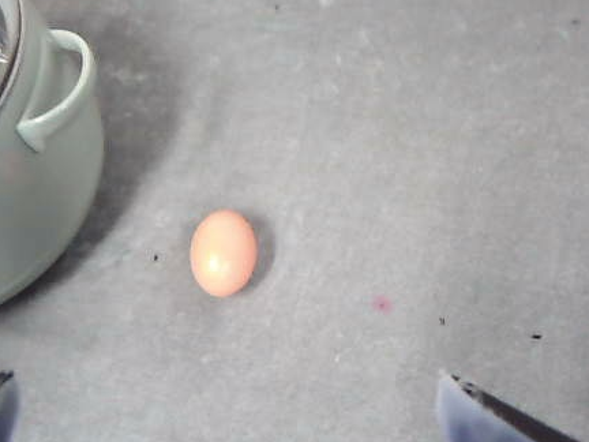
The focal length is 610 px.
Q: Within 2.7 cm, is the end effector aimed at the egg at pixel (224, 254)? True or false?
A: False
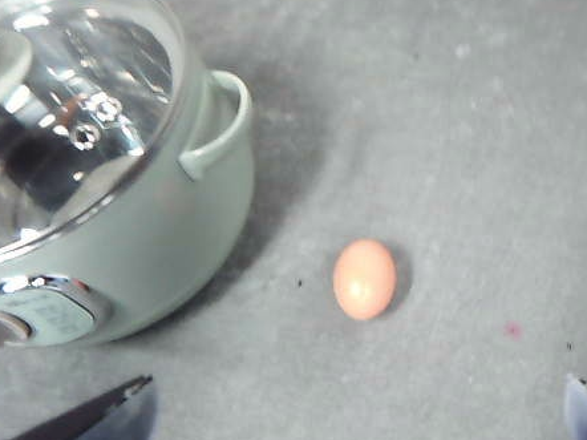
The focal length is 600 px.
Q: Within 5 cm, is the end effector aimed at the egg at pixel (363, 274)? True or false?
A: False
